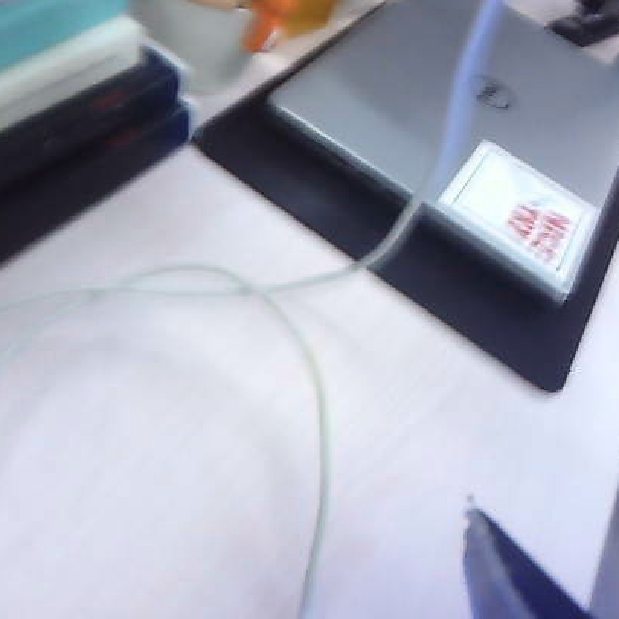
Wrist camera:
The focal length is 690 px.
### Relative to my gripper, is the silver laptop on the left or the right? Use a full sentence.
Aligning the TCP with the silver laptop requires a shift to the right.

### How deep is the silver laptop relative to the fingertips, in the gripper's pointing direction? Use a full sentence.
Looking down the gripper's axis, the fingertips are behind the silver laptop by 427 mm.

